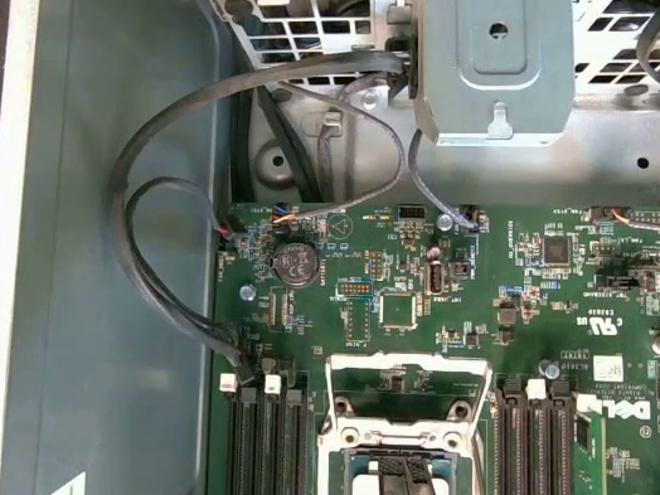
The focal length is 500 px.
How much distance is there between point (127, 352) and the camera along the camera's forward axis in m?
0.167

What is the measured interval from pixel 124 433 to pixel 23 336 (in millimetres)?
63

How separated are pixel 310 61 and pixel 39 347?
11.4 cm

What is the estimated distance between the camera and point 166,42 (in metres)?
0.193

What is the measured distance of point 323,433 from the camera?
0.234 metres

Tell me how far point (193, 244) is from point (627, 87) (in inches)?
8.83

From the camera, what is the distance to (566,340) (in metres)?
0.229

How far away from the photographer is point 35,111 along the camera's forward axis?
12.0 centimetres

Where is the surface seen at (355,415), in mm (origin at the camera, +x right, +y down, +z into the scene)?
(12, 78, 236)

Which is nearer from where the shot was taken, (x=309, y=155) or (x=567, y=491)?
(x=567, y=491)

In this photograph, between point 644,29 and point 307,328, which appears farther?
point 307,328

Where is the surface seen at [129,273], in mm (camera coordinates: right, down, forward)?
(-60, 8, 151)

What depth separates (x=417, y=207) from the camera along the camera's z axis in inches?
9.28

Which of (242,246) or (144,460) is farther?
(242,246)

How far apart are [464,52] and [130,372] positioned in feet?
0.503

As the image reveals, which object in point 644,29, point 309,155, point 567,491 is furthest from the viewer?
point 309,155

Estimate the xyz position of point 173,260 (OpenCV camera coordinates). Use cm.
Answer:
(-6.3, 0.5, 20.2)

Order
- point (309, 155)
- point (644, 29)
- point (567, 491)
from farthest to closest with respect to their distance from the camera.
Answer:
1. point (309, 155)
2. point (567, 491)
3. point (644, 29)

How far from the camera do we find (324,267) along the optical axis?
243 mm

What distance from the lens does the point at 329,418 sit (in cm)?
23.4

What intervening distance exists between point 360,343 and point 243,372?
5.6 centimetres

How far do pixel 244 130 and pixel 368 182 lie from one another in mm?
72

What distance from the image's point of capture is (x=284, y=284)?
0.244m
